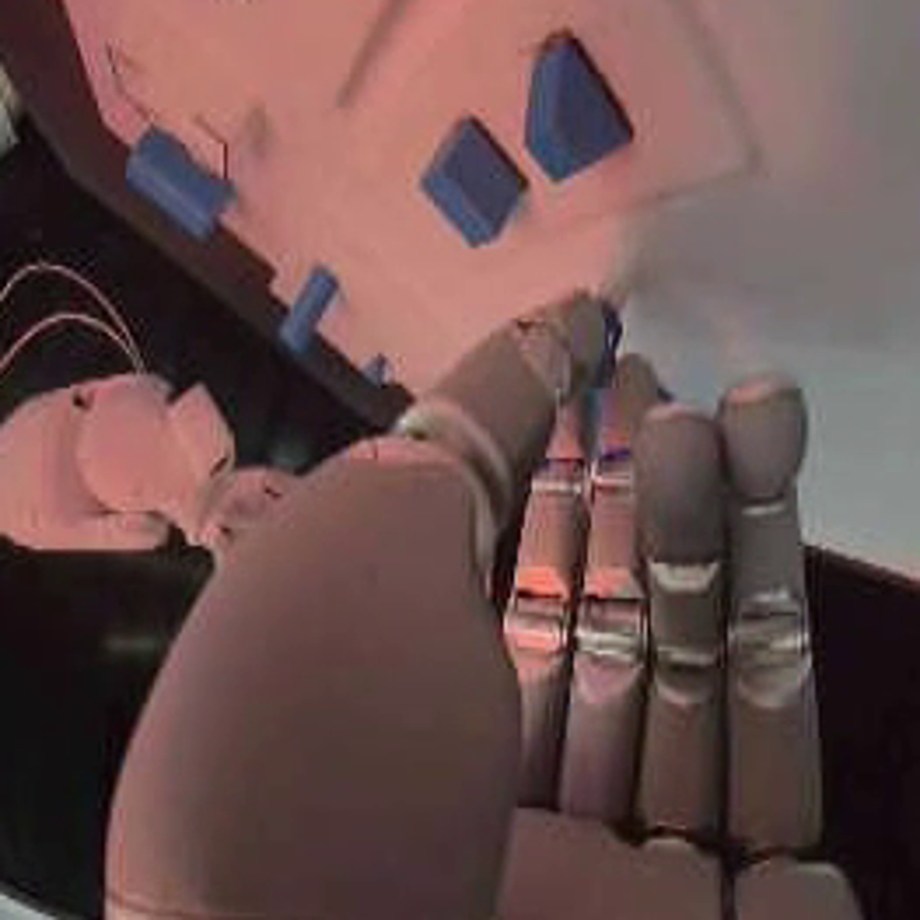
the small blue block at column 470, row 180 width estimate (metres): 0.022
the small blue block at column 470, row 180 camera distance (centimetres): 10.3
